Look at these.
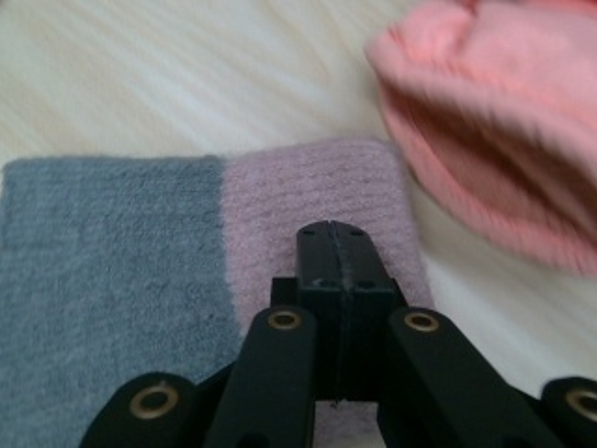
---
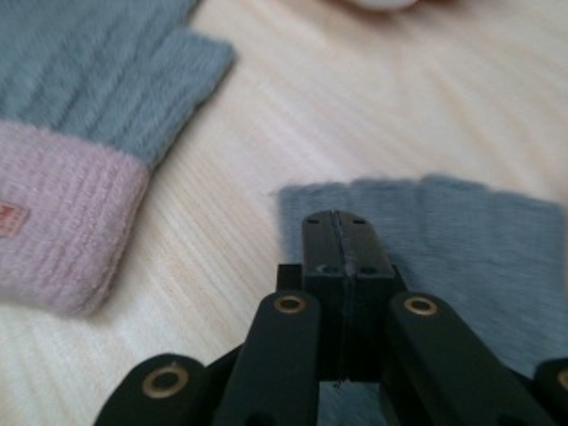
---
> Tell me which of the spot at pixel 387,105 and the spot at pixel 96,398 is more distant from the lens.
the spot at pixel 387,105
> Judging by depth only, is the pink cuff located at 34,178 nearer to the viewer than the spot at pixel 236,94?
yes
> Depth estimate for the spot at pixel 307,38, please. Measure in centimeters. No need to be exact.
around 16 cm
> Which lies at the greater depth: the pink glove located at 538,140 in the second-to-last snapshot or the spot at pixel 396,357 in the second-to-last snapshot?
the pink glove located at 538,140 in the second-to-last snapshot
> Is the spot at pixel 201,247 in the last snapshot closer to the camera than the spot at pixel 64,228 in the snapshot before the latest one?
no
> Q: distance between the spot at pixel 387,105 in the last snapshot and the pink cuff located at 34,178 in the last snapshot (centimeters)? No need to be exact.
around 13 cm
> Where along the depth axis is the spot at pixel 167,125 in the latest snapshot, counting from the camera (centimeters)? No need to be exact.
around 14 cm
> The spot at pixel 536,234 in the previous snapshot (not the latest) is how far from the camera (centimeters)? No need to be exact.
around 13 cm
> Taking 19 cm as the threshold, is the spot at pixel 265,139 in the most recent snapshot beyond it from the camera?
no
